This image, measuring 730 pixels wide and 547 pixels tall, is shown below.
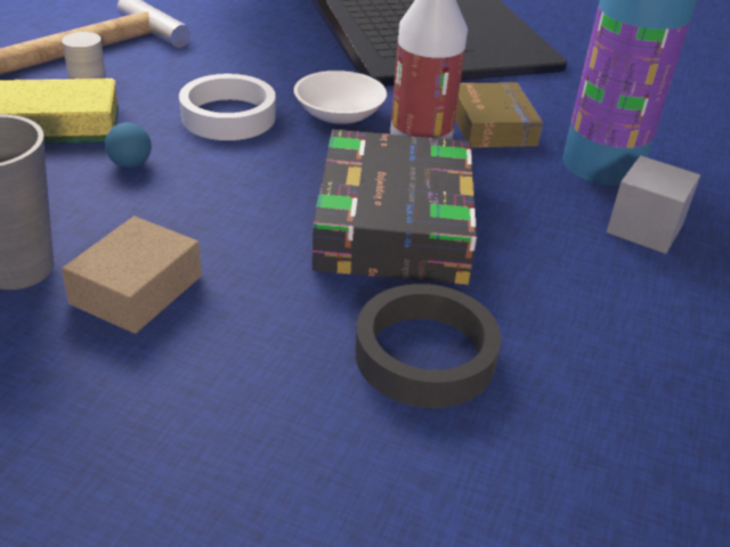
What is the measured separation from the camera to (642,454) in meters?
0.52

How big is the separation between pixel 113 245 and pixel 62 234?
0.09 m

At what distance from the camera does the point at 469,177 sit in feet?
2.24

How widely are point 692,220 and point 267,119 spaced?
402 mm

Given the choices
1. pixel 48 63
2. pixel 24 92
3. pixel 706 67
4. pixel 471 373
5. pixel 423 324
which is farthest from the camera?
pixel 706 67

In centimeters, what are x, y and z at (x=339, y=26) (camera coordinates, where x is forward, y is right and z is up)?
(84.4, -2.6, 25.0)

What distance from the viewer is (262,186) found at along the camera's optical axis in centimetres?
73.5

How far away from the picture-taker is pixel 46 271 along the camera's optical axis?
61.9 cm

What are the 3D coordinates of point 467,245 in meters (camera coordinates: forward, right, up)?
(0.620, 0.076, 0.021)

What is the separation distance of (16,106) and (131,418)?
1.246ft

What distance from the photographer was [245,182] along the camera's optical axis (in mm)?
738

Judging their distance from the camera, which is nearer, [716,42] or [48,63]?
[48,63]

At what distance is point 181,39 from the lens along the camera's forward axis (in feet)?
3.10

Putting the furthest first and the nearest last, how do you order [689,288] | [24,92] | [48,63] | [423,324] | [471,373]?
[48,63] > [24,92] > [689,288] > [423,324] > [471,373]

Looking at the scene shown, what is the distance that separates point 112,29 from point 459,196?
494 mm

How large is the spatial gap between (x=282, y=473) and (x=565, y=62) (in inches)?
25.42

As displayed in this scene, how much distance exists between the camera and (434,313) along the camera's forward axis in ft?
1.99

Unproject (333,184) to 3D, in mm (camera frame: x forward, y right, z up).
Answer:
(662, -25, 71)

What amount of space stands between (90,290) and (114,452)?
0.13 m

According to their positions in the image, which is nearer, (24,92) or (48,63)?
(24,92)

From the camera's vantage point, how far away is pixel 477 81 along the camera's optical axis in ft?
3.04

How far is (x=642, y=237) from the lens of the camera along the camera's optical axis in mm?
694
